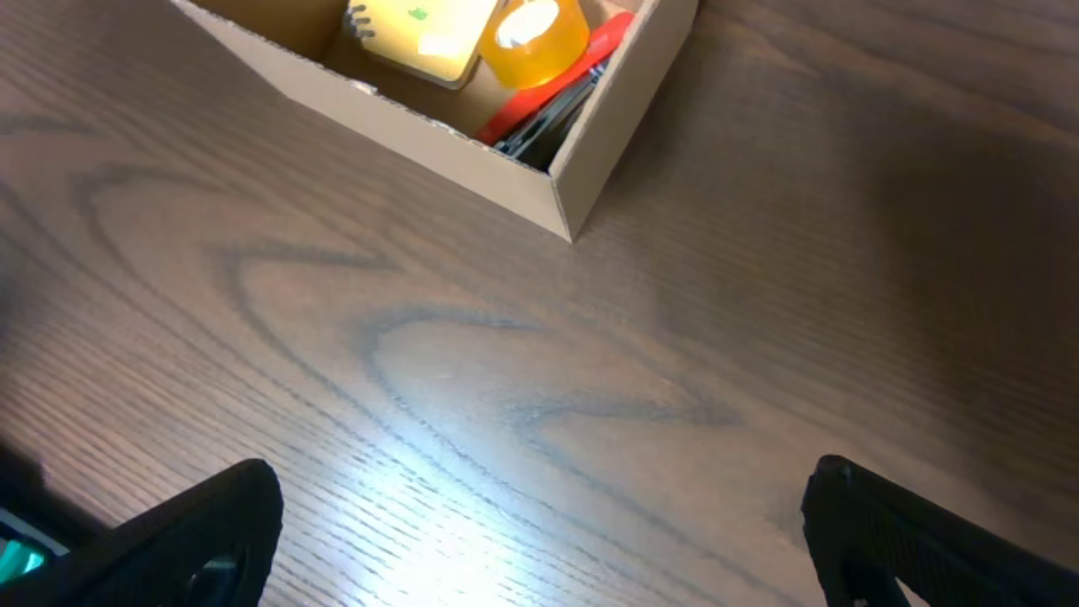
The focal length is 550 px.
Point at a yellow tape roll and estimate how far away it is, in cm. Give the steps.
Position in the image: (533, 42)
Edge pixels: (481, 44), (585, 44)
Span in pixels = 585 − 481 = 104 px
Actual span ≈ 5.2 cm
Distance = focal length × actual span ÷ span in pixels = 550 × 5.2 ÷ 104 = 27.5 cm
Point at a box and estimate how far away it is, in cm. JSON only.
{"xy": [309, 41], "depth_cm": 31.2}
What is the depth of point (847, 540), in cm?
8.0
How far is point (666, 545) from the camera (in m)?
0.27
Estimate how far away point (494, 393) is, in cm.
28.5
